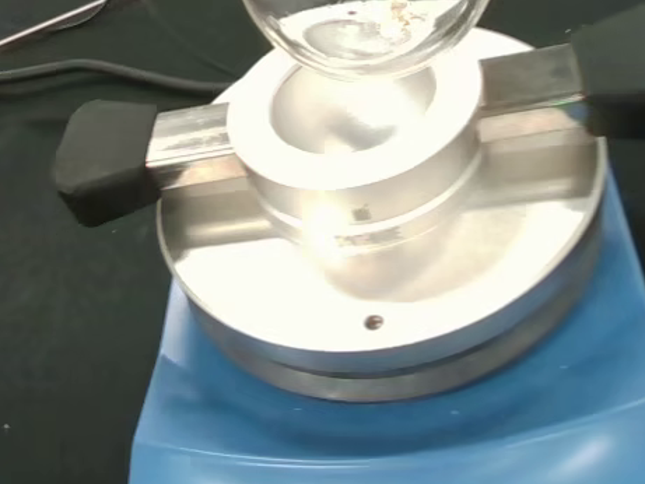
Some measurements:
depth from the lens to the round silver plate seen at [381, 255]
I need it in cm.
Measured from the camera, the round silver plate seen at [381, 255] is 24.6 cm away.

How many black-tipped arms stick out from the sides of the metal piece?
There are two black-tipped arms.

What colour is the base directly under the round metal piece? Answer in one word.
Blue

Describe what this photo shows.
A shiny round metal piece with a raised, hollowed centre sits on a glossy blue base, with black-tipped arms sticking out at its sides. The rounded bottom of a clear glass object is visible above the hollow. The background is a dark surface with a black cable and a thin pale object at the top left.

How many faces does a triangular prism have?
Five faces

